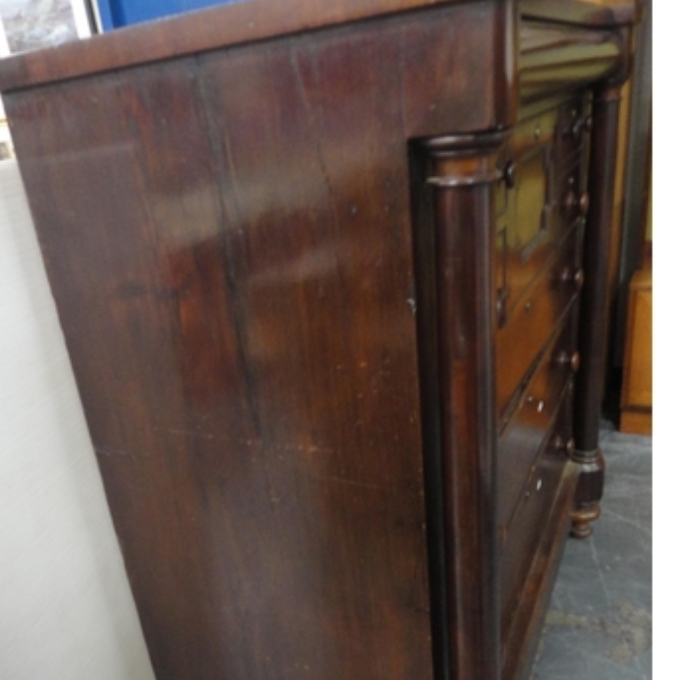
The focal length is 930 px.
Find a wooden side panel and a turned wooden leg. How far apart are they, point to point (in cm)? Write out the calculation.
Wooden side panel: at (262, 381), depth: about 131.6 cm
Turned wooden leg: at (595, 310), depth: about 214.0 cm
Gap in the image plane: about 78.1 cm
Depth gap = 214.0 - 131.6 = 82.4 cm
Straight-line distance = sqrt(gap in the image plane^2 + depth gap^2) = sqrt(78.1^2 + 82.4^2) = 113.5 cm
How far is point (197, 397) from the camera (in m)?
1.367
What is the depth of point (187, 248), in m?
1.284
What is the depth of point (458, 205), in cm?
115.7
